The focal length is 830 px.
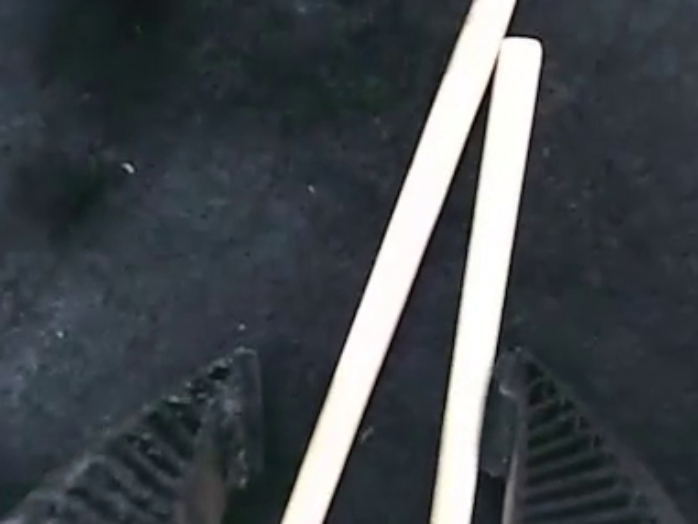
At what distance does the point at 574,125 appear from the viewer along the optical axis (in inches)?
4.88

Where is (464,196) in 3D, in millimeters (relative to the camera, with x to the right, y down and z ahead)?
(18, -10, 128)

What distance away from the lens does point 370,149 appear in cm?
12.9

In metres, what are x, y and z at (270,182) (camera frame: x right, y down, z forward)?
(-0.013, -0.013, 0.133)

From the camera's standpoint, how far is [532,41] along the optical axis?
12.3cm

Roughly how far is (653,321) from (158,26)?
0.09 meters

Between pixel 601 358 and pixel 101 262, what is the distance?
82mm

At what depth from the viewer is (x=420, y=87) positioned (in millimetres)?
127

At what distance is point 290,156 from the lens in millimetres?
132

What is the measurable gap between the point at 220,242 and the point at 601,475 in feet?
0.22

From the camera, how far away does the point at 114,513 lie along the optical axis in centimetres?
9.5

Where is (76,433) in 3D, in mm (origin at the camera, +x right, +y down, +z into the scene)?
(-45, 29, 137)

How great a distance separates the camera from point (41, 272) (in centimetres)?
14.0

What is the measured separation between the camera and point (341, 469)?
0.14 meters

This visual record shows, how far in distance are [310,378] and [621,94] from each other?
6.4 cm

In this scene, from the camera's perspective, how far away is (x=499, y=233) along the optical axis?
127 mm

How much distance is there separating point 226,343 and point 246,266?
0.01 metres
